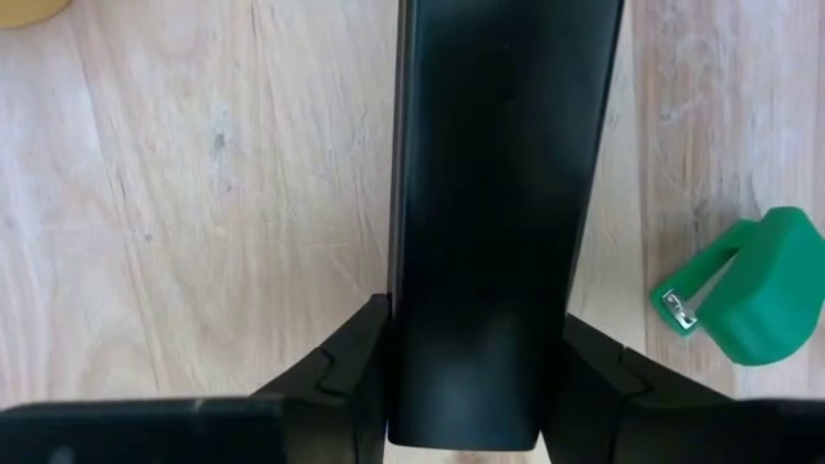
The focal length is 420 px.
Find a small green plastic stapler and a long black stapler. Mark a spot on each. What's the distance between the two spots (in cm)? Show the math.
Small green plastic stapler: pixel (754, 290), depth ≈ 8.8 cm
Long black stapler: pixel (503, 193), depth ≈ 6.9 cm
Gap in the image plane ≈ 6.1 cm
Depth gap = 8.8 - 6.9 = 1.9 cm
Distance = √(gap in the image plane² + depth gap²) = √(6.1² + 1.9²) = 6.4 cm
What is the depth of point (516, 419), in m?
0.079
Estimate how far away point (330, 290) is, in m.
0.113
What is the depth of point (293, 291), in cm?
11.3
